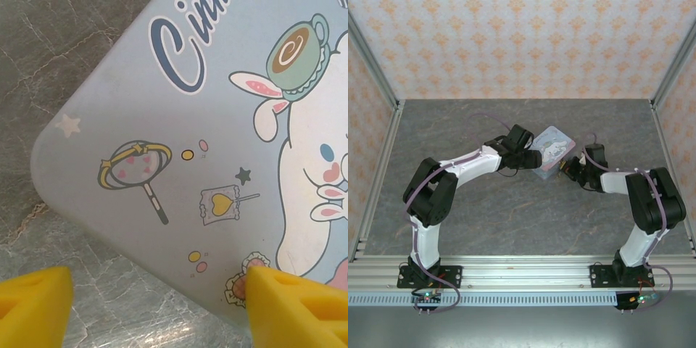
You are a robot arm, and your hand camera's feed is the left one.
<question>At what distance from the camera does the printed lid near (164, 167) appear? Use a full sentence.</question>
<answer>The depth at the printed lid near (164, 167) is 9.0 cm.</answer>
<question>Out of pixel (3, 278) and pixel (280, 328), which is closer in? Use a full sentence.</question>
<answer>In the depth comparison of pixel (3, 278) and pixel (280, 328), the closer one is pixel (280, 328).</answer>
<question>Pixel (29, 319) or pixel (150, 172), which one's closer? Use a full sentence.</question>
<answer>Of pixel (150, 172) and pixel (29, 319), the one in front from the camera's view is pixel (29, 319).</answer>
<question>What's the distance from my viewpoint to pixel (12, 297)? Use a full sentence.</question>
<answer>The distance from the camera to pixel (12, 297) is 6.8 cm.</answer>
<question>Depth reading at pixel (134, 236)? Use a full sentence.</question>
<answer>The camera sees pixel (134, 236) at a depth of 8.6 cm.</answer>
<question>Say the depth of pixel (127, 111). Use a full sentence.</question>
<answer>Pixel (127, 111) is at a depth of 8.6 cm.</answer>
